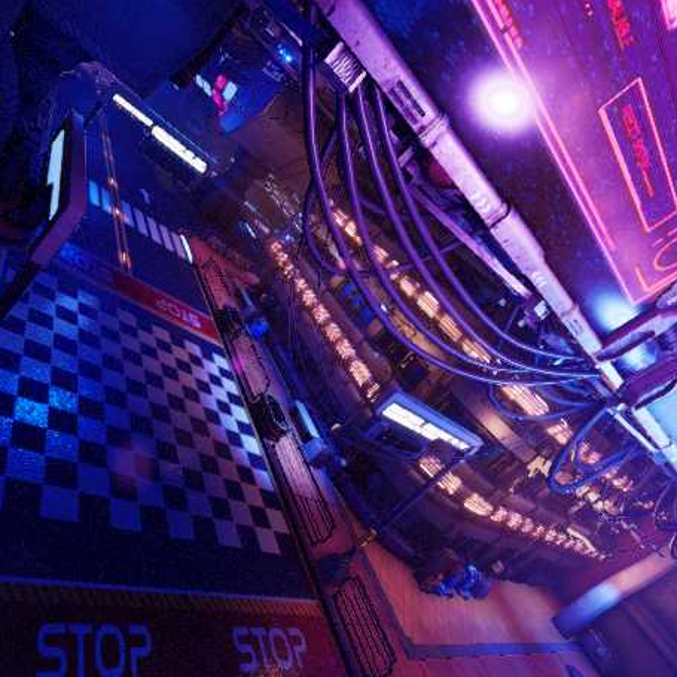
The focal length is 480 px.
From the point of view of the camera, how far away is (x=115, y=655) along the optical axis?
10048 mm

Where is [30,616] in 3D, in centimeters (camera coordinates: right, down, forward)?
(-611, 547, 927)

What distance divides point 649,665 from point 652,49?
37718mm

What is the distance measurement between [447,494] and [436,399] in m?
4.19

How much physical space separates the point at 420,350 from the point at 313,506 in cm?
1417

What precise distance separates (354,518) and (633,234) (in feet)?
61.9

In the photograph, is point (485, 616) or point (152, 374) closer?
point (152, 374)

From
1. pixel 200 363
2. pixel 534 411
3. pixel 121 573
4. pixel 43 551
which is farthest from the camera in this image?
pixel 200 363

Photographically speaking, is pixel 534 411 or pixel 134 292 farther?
pixel 134 292

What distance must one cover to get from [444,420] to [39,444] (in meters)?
11.1

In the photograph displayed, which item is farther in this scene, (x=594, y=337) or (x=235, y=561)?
(x=235, y=561)

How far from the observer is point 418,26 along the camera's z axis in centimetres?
344

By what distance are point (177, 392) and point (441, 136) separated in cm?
1722

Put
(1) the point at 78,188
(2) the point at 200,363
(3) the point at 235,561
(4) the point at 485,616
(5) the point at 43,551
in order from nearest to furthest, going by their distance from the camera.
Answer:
(1) the point at 78,188, (5) the point at 43,551, (3) the point at 235,561, (2) the point at 200,363, (4) the point at 485,616

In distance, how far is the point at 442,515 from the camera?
21.7m

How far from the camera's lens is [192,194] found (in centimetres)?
4596

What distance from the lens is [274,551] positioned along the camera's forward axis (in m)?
16.5

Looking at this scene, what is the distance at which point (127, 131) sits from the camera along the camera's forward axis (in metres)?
48.6

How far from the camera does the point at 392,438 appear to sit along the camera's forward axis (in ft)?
44.5

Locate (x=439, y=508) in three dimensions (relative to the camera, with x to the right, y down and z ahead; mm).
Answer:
(4334, 7390, 21999)

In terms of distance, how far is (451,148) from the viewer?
412 cm

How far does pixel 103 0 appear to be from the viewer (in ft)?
50.6

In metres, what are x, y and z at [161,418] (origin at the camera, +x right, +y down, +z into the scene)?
(-6.47, 2.88, 16.97)
